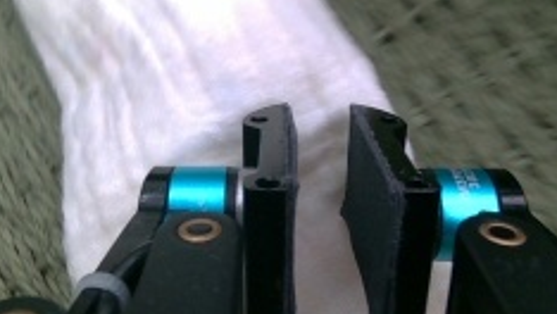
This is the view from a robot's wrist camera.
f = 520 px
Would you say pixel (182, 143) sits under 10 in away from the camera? Yes.
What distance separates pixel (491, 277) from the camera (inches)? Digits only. 2.5
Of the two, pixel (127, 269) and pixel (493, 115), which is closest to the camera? pixel (127, 269)
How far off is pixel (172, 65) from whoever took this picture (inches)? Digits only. 5.7
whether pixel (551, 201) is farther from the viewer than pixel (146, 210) Yes.
